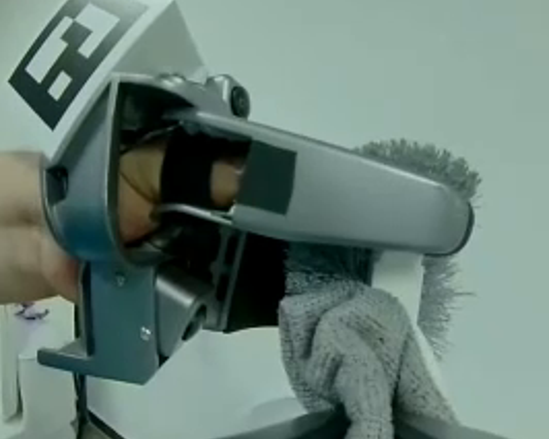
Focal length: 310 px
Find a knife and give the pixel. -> I don't see a knife.
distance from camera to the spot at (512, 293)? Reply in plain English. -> It's roughly 424 mm from the lens.
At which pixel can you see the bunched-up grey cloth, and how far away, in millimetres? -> (360, 417), 82 mm
